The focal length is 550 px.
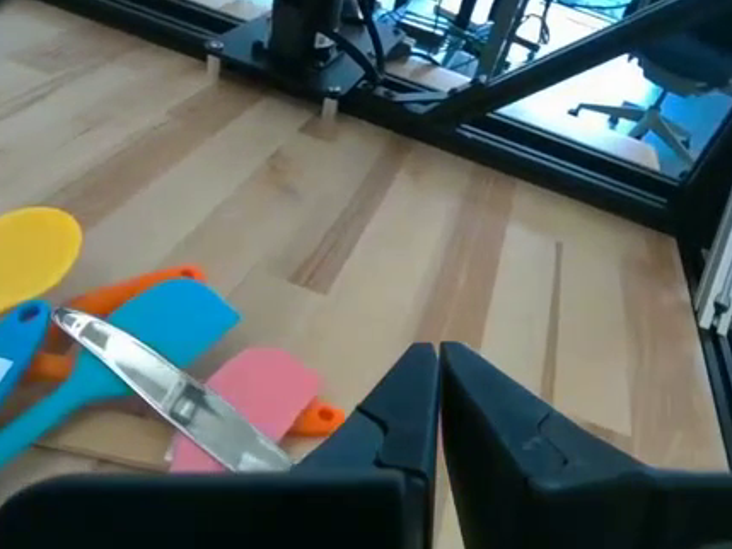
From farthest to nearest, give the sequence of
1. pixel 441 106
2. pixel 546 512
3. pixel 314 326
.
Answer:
pixel 441 106 > pixel 314 326 > pixel 546 512

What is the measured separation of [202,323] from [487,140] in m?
0.307

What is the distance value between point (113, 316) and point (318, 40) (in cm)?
32.0

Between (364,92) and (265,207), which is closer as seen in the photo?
(265,207)

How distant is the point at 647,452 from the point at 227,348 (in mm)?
217

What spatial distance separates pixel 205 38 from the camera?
1.592 feet

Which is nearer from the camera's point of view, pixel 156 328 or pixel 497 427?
pixel 497 427

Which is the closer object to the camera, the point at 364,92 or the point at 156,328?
the point at 156,328

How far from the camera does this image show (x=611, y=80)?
3011mm

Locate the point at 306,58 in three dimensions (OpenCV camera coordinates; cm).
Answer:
(-5.0, -18.2, 46.7)

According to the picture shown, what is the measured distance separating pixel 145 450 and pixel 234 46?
0.367 m

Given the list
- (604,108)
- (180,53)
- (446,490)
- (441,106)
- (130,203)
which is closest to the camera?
(446,490)

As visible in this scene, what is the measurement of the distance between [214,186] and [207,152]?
0.138ft

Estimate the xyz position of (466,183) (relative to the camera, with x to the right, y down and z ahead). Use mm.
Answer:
(80, -73, 437)

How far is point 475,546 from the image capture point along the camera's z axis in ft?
0.257

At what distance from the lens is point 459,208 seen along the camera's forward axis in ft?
1.333

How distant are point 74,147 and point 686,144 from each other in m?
3.021

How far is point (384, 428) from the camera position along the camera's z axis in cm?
6.9

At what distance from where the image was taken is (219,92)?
455 mm

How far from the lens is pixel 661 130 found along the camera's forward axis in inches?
108.12

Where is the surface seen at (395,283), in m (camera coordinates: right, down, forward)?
(0.017, 0.006, 0.328)

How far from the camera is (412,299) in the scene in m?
0.323

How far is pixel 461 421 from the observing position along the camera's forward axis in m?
0.081
